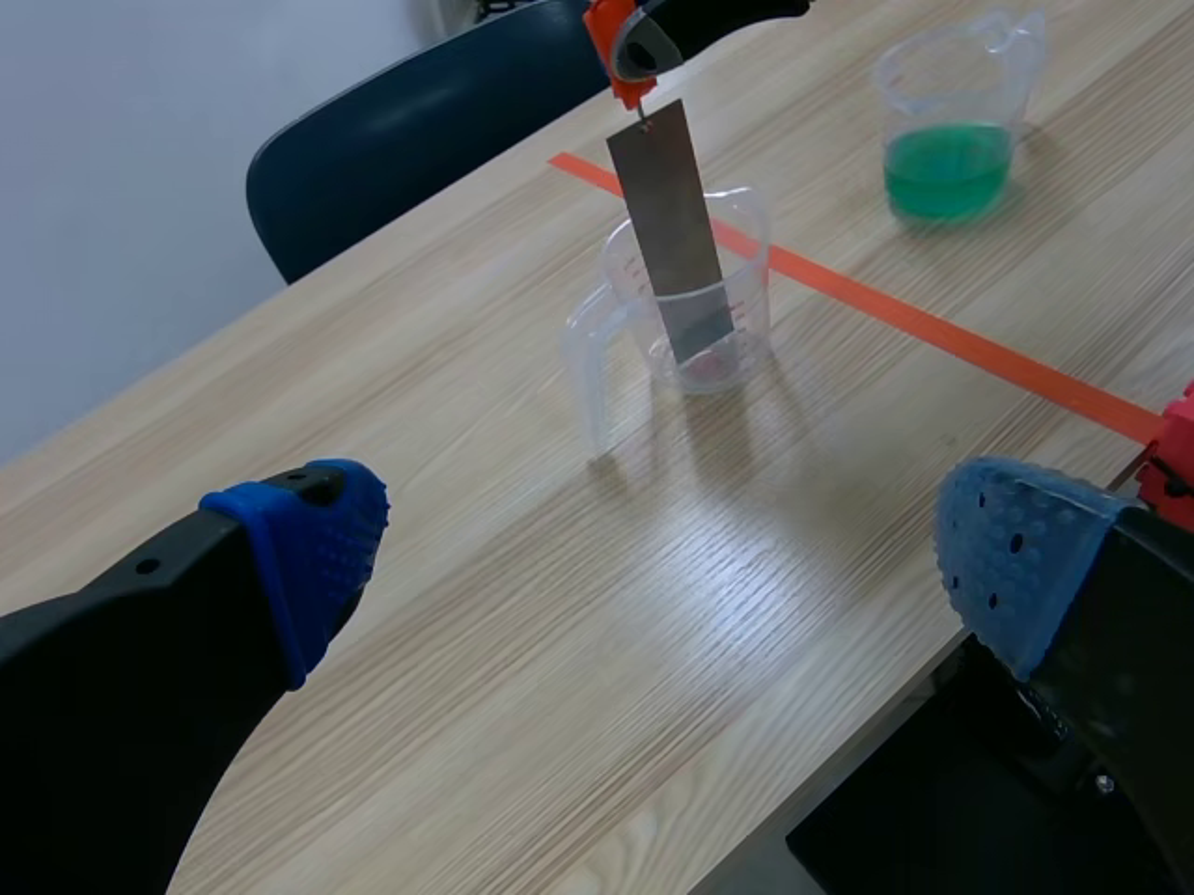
Input: Turn the picture upside down. Is the red clip at x=1166, y=476 now to the left or right of the green liquid at x=946, y=172?
Output: left
Input: With x counting up from the image's left edge, would assigning the red clip at x=1166, y=476's x to the green liquid at x=946, y=172 by mistake give an x that is too small or too large?
Output: too large
